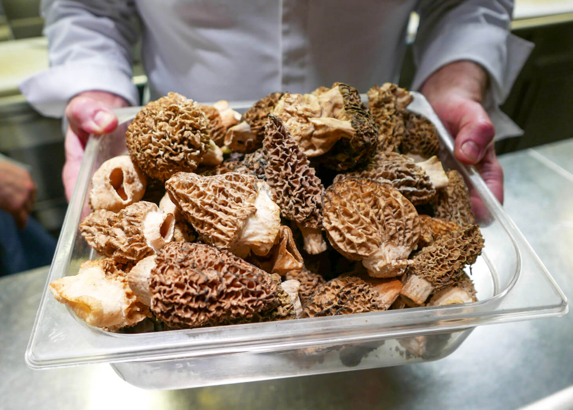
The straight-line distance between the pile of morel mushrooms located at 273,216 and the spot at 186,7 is 11.7 inches.
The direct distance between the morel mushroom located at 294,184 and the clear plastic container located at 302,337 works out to 4.0 inches.
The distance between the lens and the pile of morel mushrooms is 14.2 inches.
